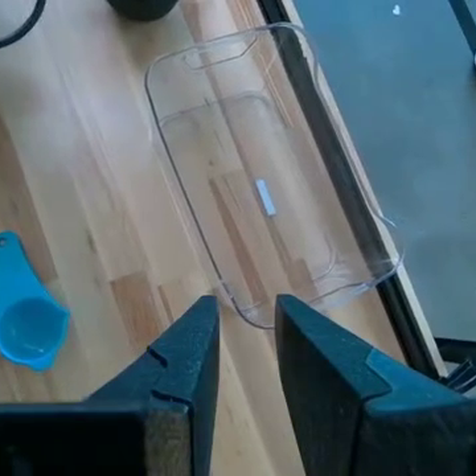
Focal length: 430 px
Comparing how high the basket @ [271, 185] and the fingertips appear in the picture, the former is higher.
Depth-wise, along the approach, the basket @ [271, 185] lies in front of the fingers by 38.1 cm.
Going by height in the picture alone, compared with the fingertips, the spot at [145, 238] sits higher.
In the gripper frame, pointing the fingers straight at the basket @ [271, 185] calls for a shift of 5.7 cm to the right and 5.8 cm down.
